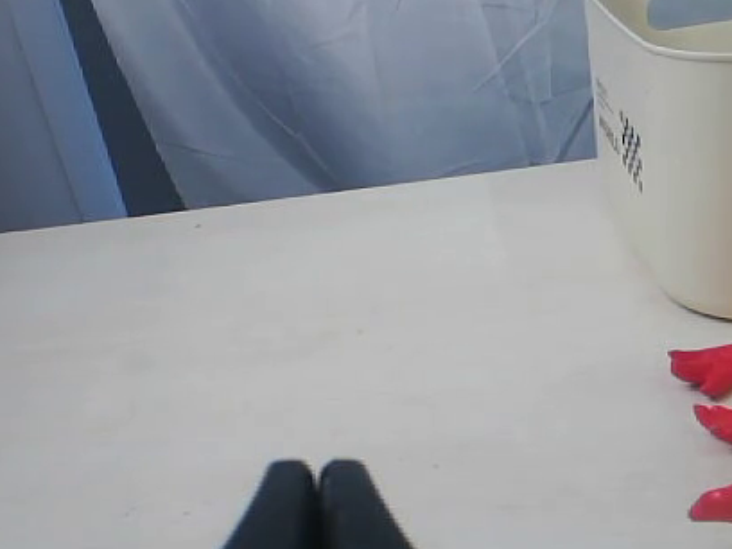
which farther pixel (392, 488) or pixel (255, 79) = pixel (255, 79)
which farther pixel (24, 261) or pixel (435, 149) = pixel (435, 149)
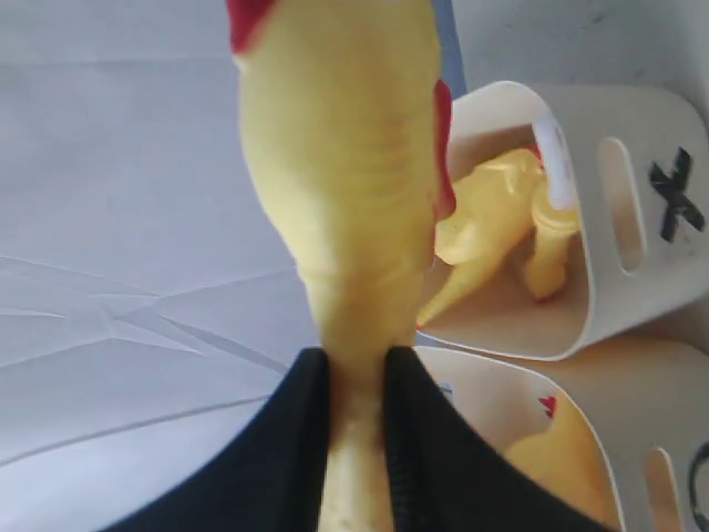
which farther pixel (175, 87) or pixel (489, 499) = pixel (175, 87)
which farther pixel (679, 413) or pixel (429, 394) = pixel (679, 413)
